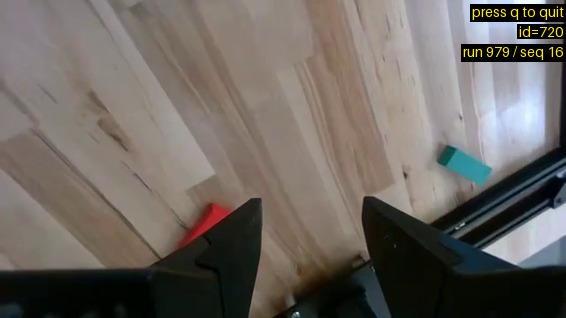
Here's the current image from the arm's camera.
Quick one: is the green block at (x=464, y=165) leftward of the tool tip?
No

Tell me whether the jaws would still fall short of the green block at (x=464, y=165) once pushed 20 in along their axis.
No

